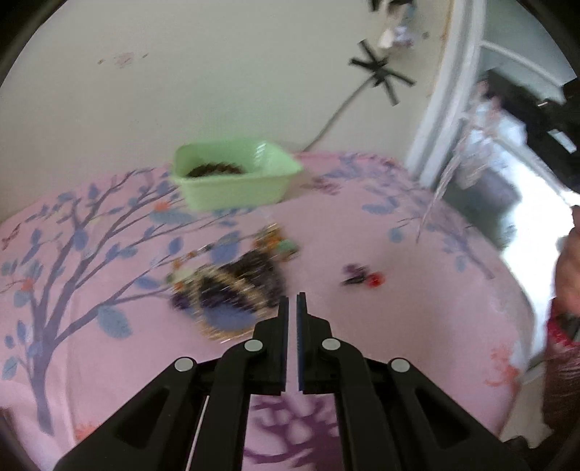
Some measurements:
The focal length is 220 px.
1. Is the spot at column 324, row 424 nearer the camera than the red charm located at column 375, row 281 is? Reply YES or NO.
YES
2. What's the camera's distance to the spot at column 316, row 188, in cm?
37.2
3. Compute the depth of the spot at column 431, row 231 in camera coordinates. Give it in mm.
342
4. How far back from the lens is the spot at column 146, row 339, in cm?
14.0
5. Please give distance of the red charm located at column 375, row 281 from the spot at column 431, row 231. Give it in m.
0.207
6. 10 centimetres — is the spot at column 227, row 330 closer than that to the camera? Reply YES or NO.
NO
